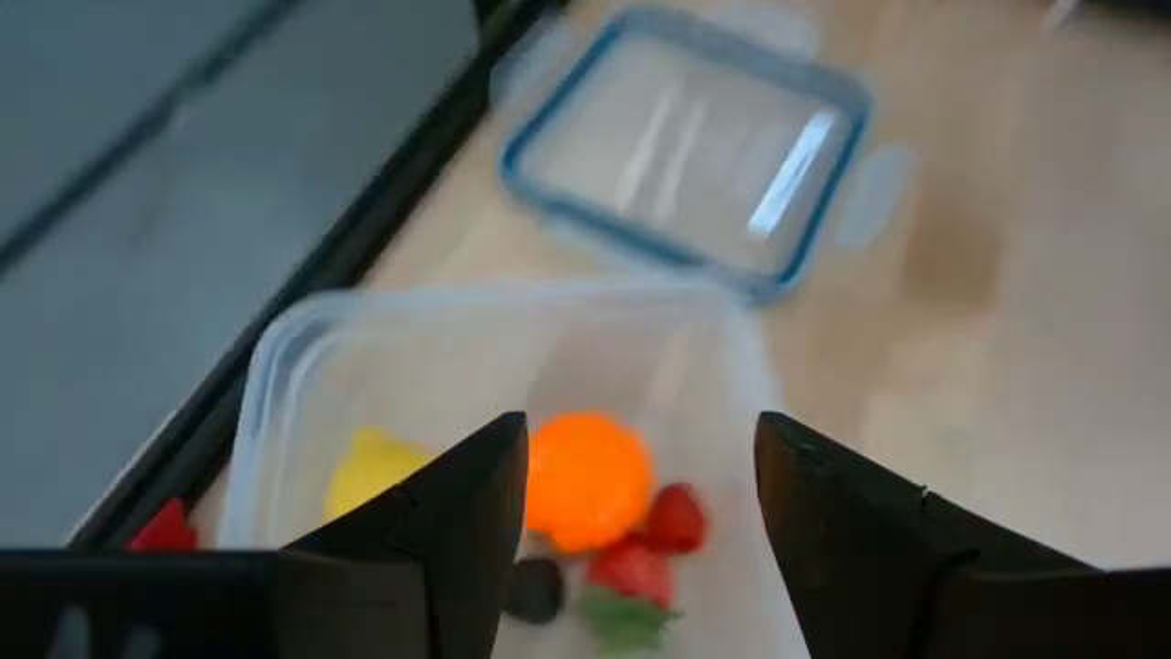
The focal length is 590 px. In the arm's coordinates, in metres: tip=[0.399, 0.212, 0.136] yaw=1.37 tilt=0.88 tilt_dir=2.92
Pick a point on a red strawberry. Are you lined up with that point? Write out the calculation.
Red strawberry: at (677, 522)
Where the gripper would land if it went straight down: (616, 551)
Offset right in the image ≈ 0.023 m
Offset up in the image ≈ 0.011 m
Image right, in the arm's axes = (cos(yaw), sin(yaw)) = (cos(1.37), sin(1.37)) = (0.199, 0.980)
Image up, in the arm's axes = (-sin(yaw), cos(yaw)) = (-0.980, 0.199)
Move = offset right × image right + offset up × image up = 0.023 × (0.199, 0.980) + 0.011 × (-0.980, 0.199) = (-0.006, 0.025) m
Target = tip + move = (0.399, 0.212) + (-0.006, 0.025) = (0.393, 0.237) m
Distance to move = √((-0.006)² + 0.025²) = 0.026 m
Lined up (within 0.02 m)? 0.026 ≥ 0.02, so no
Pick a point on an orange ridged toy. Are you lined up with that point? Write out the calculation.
Orange ridged toy: at (591, 475)
Where the gripper would land if it went straight down: (616, 551)
Offset right in the image ≈ -0.009 m
Offset up in the image ≈ 0.024 m
Image right, in the arm's axes = (cos(yaw), sin(yaw)) = (cos(1.37), sin(1.37)) = (0.199, 0.980)
Image up, in the arm's axes = (-sin(yaw), cos(yaw)) = (-0.980, 0.199)
Move = offset right × image right + offset up × image up = -0.009 × (0.199, 0.980) + 0.024 × (-0.980, 0.199) = (-0.025, -0.004) m
Target = tip + move = (0.399, 0.212) + (-0.025, -0.004) = (0.374, 0.208) m
Distance to move = √((-0.025)² + (-0.004)²) = 0.025 m
Lined up (within 0.02 m)? 0.025 ≥ 0.02, so no
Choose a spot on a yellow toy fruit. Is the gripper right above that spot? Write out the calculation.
Yellow toy fruit: at (379, 460)
Where the gripper would land if it went straight down: (616, 551)
Offset right in the image ≈ -0.083 m
Offset up in the image ≈ 0.028 m
Image right, in the arm's axes = (cos(yaw), sin(yaw)) = (cos(1.37), sin(1.37)) = (0.199, 0.980)
Image up, in the arm's axes = (-sin(yaw), cos(yaw)) = (-0.980, 0.199)
Move = offset right × image right + offset up × image up = -0.083 × (0.199, 0.980) + 0.028 × (-0.980, 0.199) = (-0.044, -0.076) m
Target = tip + move = (0.399, 0.212) + (-0.044, -0.076) = (0.355, 0.136) m
Distance to move = √((-0.044)² + (-0.076)²) = 0.088 m
Lined up (within 0.02 m)? 0.088 ≥ 0.02, so no
